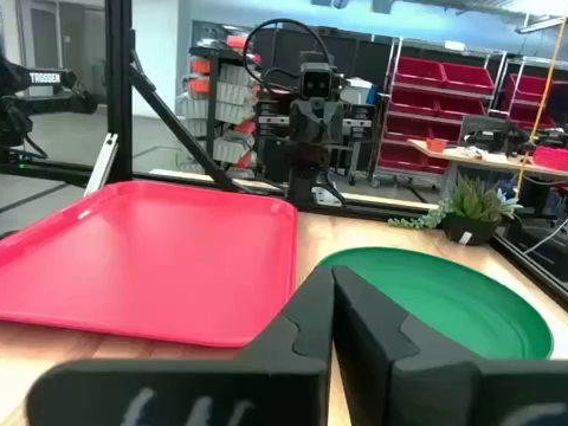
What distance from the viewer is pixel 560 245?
2.686 meters

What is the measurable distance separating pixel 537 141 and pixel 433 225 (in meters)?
2.521

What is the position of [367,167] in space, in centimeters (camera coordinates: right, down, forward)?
(97.1, -52.9, 444.7)

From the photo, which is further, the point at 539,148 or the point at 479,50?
the point at 479,50

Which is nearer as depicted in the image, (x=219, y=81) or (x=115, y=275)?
(x=115, y=275)

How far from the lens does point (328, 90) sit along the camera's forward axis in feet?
1.895

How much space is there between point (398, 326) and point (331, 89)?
553 mm

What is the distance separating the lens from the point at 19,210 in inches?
111.29

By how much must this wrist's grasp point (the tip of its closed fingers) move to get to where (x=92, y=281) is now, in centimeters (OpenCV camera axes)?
(-22.6, 5.7, 32.0)

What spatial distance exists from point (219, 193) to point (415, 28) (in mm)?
4660

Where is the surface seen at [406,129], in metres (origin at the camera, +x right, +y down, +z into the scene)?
(1.366, -0.930, 4.248)

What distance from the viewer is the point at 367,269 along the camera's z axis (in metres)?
0.502

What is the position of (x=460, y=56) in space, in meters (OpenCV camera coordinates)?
(1.944, -1.722, 4.158)

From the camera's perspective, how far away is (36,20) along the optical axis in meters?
4.299

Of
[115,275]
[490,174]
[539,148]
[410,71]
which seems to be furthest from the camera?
[410,71]

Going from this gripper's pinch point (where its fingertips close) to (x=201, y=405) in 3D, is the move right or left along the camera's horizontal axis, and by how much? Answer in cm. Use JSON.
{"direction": "left", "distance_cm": 2.0}

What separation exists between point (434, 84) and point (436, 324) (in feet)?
13.747

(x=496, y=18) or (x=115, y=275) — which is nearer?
(x=115, y=275)

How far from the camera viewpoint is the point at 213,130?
105.52 inches

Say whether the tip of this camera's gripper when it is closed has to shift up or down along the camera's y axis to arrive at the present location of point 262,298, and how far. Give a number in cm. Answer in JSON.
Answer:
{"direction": "down", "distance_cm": 7.8}

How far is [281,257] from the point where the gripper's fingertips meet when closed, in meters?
0.436

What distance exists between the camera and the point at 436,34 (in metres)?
4.525

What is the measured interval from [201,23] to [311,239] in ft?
15.389

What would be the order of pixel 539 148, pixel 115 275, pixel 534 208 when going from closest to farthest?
pixel 115 275, pixel 539 148, pixel 534 208

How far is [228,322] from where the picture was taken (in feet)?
1.263

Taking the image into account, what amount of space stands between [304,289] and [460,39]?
5.368 meters

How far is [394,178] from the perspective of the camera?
4547mm
